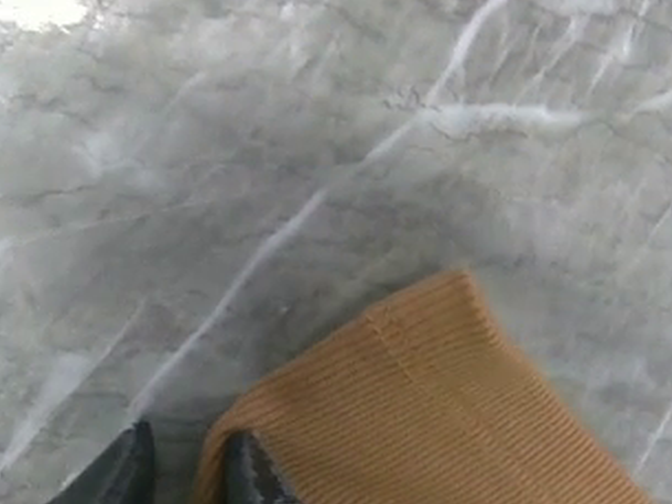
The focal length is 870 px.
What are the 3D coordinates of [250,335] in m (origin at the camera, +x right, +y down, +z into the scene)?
(-0.015, 0.015, 0.149)

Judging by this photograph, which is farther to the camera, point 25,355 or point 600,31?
point 600,31

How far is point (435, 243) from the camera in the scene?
15.7cm

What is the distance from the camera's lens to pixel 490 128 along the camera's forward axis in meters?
0.156

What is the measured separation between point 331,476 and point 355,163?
0.180 ft

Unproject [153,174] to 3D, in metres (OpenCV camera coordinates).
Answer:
(-0.030, -0.012, 0.140)

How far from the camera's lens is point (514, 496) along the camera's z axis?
0.161 meters

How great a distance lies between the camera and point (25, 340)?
0.453 ft

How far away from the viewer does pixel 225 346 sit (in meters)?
0.148

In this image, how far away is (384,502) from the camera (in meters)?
0.155

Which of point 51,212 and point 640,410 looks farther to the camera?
point 640,410

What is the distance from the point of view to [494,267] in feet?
0.527

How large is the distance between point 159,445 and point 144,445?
0.019 meters

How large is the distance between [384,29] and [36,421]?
88 mm

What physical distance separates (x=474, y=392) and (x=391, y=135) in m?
0.048

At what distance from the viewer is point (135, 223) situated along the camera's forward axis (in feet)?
0.461

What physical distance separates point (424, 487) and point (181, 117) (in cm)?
7.8

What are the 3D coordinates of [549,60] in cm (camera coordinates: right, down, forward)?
(3.6, -3.2, 15.7)

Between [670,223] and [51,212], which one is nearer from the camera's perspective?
[51,212]

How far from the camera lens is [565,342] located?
6.60 inches
